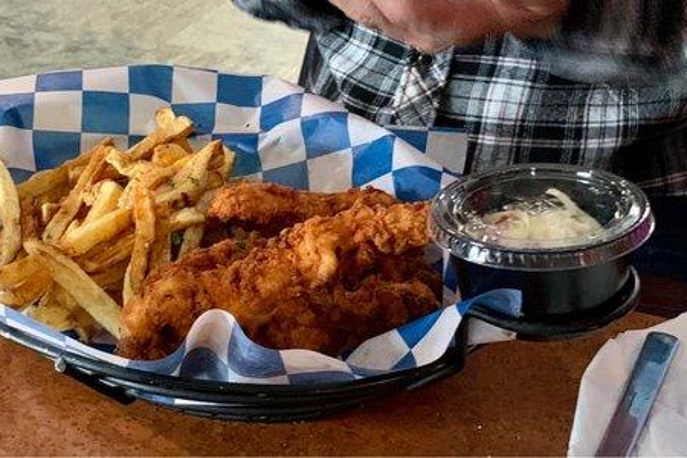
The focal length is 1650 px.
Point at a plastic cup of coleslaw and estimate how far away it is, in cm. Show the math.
Location: (545, 243)
Edge pixels: (429, 219), (634, 270)
Span in pixels = √((634 − 429)² + (270 − 219)²) = 211 px
Real span ≈ 7.8 cm
Depth = focal length × real span ÷ span in pixels = 1650 × 7.8 ÷ 211 = 61.0 cm
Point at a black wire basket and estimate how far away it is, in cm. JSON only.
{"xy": [269, 393], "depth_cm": 58.5}
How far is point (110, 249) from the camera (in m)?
0.694
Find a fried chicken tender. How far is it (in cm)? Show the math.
Location: (295, 283)
Edge pixels: (124, 316), (420, 258)
Span in pixels = √((420 − 124)² + (316 − 258)²) = 302 px
Real span ≈ 11.6 cm
Depth = focal length × real span ÷ span in pixels = 1650 × 11.6 ÷ 302 = 63.4 cm
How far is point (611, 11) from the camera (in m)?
0.710
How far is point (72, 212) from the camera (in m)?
0.716
